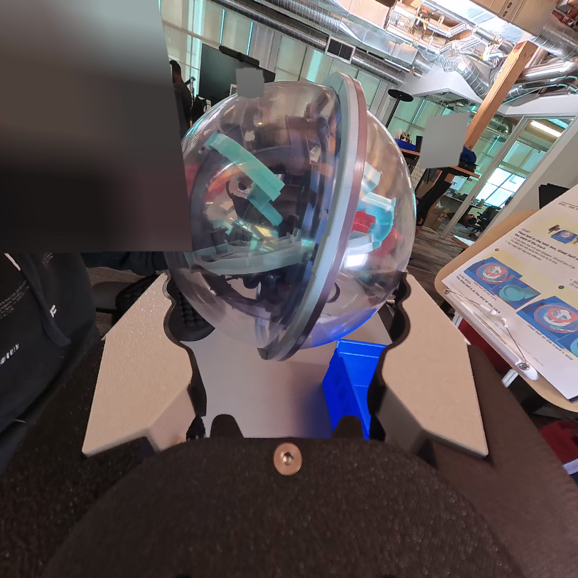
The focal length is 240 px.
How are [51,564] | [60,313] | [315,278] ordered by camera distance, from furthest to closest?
[60,313]
[315,278]
[51,564]

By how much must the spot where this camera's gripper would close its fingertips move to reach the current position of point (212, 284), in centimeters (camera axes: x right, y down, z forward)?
(-3.4, 1.3, -4.4)

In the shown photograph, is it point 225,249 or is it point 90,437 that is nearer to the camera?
point 90,437

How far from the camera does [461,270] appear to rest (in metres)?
0.531

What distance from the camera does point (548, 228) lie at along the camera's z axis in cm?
44.8

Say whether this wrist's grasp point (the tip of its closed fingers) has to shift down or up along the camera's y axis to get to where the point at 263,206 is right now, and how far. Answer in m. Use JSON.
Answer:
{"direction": "up", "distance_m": 0.020}

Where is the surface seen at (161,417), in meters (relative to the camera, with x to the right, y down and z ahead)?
(-0.032, 0.032, 0.060)

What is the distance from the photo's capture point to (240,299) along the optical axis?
0.356ft

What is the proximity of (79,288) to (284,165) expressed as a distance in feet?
1.221

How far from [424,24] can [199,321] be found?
20.854 ft

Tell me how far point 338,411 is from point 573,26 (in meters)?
5.168

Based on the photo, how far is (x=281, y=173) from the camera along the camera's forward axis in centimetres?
10.0

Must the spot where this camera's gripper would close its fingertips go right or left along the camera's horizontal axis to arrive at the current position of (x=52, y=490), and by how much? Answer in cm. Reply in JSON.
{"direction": "left", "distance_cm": 4.7}

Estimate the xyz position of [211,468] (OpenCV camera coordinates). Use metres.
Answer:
(-0.015, 0.035, 0.048)

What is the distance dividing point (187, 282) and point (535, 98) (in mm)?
6780

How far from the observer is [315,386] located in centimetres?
42.5

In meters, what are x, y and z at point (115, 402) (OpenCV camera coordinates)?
(-0.045, 0.030, 0.063)

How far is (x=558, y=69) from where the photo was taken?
288.2cm

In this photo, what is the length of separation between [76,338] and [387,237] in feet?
1.333

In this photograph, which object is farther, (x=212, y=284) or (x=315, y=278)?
(x=212, y=284)

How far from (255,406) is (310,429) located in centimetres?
8.9

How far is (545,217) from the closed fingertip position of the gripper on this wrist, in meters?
0.587

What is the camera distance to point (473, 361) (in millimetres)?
76

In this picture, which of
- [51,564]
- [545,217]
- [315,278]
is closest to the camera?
[51,564]

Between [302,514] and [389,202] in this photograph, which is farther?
[389,202]

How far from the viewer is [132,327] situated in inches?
3.45

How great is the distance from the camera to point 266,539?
0.040 m
